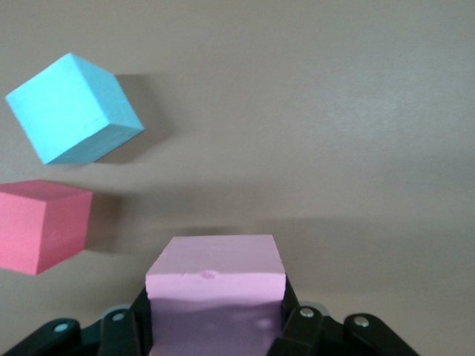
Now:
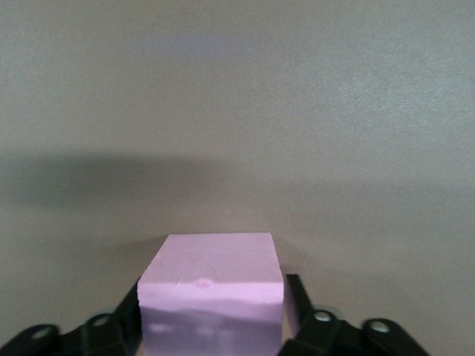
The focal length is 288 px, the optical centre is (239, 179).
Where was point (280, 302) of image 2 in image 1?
moved
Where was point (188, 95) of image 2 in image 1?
[16, 322]
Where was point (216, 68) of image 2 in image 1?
[27, 306]
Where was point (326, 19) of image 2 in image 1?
[75, 272]
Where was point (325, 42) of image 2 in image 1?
[78, 284]
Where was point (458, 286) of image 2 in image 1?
out of view
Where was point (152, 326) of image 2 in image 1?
moved
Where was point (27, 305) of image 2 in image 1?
out of view
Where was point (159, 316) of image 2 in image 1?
moved
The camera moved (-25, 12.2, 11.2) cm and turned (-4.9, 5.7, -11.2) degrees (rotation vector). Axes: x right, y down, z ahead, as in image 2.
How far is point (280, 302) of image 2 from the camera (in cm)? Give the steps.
In image 1: it moved, so can't triangulate
Depth by eye ≈ 11.6 cm
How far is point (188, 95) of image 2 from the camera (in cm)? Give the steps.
In image 1: (16, 322)
Lens distortion: small
Without the rotation = (16, 322) rotated by (4.9, -5.7, 11.2) degrees = (-48, 253)
Parallax in x = -48 - 188 = -236 px
Pixels from centre = -48 - 239 = -287 px
Depth = (focal length * move right - pixels from centre * move ahead) / parallax = (288 * (-25) - (-287) * 11.2) / (-236) = (-7200 - (-3214.4)) / (-236) = -3985.6 / (-236) = 16.9 cm
